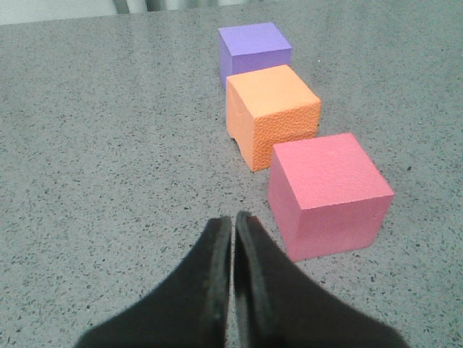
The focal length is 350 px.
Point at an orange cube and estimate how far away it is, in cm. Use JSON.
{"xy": [273, 109], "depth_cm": 27.7}
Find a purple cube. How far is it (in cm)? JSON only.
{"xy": [251, 47], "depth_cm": 34.8}
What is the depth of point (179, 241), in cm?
25.9
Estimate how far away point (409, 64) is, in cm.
43.7
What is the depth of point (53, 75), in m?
0.424
